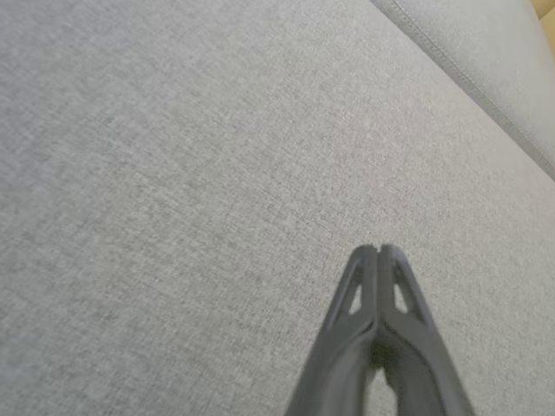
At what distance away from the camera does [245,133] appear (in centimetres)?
20.1

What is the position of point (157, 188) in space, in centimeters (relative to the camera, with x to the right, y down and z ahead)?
(-4.2, -0.7, 16.8)

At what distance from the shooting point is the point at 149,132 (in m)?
0.177

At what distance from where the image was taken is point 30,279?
0.137 meters

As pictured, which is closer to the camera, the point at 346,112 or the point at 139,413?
the point at 139,413

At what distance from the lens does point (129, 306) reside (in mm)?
146

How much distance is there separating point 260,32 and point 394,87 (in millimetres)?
108

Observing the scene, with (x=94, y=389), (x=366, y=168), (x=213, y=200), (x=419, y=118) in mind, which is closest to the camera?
(x=94, y=389)

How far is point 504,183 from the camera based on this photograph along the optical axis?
12.66 inches

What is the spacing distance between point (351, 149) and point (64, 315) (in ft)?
0.502

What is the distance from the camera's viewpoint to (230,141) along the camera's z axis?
0.638ft

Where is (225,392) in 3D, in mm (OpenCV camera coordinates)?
(-17, 61, 147)

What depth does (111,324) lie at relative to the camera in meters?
0.141

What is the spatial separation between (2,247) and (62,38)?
8.6cm

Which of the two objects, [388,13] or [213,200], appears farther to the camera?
[388,13]

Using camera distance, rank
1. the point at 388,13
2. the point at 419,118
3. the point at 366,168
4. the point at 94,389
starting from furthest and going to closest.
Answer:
the point at 388,13, the point at 419,118, the point at 366,168, the point at 94,389

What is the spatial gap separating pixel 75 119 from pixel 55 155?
0.017 metres

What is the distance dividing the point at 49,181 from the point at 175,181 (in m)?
0.039

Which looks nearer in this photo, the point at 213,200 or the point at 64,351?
the point at 64,351

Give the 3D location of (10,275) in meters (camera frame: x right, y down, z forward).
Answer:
(-0.073, 0.019, 0.136)

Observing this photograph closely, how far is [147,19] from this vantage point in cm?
20.7

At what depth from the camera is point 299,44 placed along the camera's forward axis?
260 mm

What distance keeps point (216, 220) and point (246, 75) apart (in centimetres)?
8.5
